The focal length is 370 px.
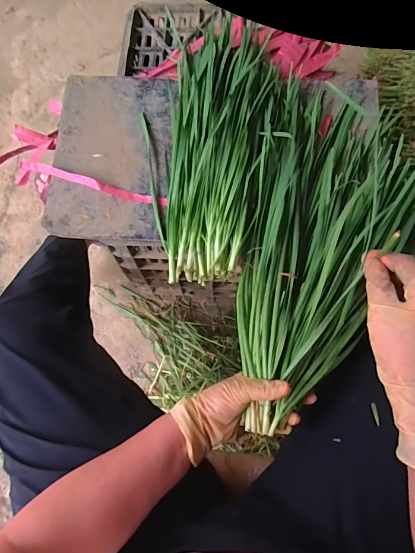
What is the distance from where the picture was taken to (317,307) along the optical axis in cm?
42.4

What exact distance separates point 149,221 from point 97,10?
90.8 centimetres

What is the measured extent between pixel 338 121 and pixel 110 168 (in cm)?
33.2

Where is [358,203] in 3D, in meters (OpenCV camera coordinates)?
(0.190, -0.092, 0.464)

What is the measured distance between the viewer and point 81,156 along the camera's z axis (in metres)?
0.523

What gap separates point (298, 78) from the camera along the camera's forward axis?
0.542m

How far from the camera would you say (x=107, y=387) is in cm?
43.4

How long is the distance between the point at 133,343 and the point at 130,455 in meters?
0.407

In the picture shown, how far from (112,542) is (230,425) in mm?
149

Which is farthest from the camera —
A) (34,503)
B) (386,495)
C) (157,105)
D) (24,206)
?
(24,206)

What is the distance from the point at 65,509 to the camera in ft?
1.014

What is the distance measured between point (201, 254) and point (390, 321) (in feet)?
0.763

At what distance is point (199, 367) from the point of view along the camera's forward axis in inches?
27.50

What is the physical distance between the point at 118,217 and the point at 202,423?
0.941 ft

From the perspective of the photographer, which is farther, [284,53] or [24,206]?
[24,206]

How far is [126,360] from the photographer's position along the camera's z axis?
736mm

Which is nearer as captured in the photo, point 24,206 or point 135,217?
point 135,217

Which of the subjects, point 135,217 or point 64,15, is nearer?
point 135,217

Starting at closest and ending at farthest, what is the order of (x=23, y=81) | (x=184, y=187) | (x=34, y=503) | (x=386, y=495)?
1. (x=34, y=503)
2. (x=386, y=495)
3. (x=184, y=187)
4. (x=23, y=81)

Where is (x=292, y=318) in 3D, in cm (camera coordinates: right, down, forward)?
(9.7, 4.8, 41.5)

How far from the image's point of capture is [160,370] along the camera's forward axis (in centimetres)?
72.0

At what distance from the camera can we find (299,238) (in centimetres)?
45.4

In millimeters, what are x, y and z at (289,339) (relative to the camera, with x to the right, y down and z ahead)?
(91, 70, 408)
